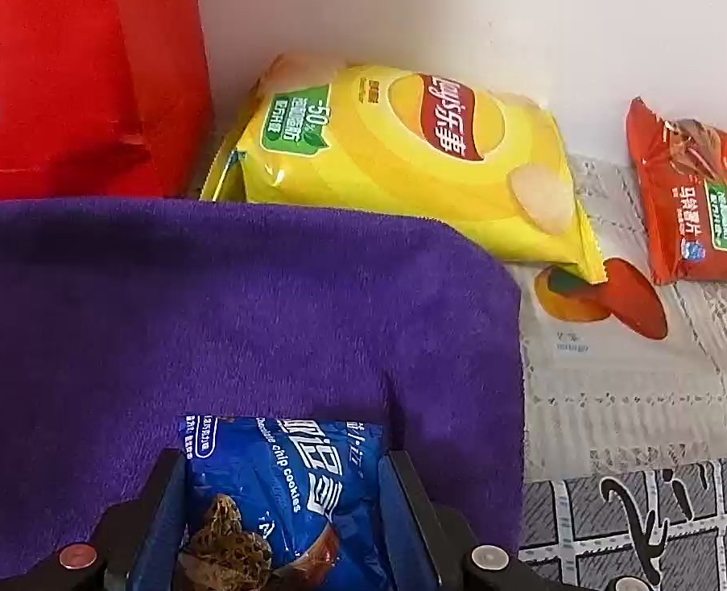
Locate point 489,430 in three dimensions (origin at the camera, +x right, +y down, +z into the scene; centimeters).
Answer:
(4.0, 4.1, 14.8)

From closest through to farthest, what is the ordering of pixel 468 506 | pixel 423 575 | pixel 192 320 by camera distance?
1. pixel 423 575
2. pixel 468 506
3. pixel 192 320

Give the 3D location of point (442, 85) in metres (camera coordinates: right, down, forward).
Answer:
(0.044, -0.110, 0.243)

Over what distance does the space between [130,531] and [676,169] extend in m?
0.311

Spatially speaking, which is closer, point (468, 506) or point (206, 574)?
point (206, 574)

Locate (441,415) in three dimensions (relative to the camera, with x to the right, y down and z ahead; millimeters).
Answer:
(25, 38, 154)

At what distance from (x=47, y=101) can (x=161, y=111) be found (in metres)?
0.050

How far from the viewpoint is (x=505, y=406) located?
15.6 centimetres

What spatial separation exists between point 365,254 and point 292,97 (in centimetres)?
8.7

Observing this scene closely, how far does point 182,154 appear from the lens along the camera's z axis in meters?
0.218

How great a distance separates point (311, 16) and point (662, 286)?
0.242m

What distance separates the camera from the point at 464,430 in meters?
0.148

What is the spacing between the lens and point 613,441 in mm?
177

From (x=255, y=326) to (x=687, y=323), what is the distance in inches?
8.97

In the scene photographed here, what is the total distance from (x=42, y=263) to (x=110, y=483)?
11.1cm

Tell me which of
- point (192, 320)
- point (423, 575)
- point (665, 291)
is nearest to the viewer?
point (423, 575)

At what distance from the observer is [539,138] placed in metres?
0.240

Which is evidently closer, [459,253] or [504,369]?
[504,369]

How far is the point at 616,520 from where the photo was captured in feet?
0.499

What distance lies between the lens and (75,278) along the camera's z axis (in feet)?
0.624

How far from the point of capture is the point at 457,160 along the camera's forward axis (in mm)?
217

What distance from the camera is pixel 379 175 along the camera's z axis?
0.205 m

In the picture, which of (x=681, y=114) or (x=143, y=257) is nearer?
(x=143, y=257)
